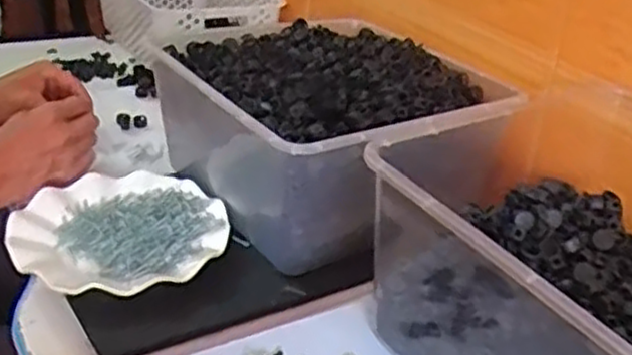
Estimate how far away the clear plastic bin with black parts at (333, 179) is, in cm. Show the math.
Edge pixels: (156, 95), (519, 97)
True size ≈ 38.6 cm
Apparent size = √((519 − 156)² + (97 − 95)²) = 363 px
Focal length ≈ 760 px
Distance = focal length × true size ÷ apparent size = 760 × 38.6 ÷ 363 = 80.8 cm
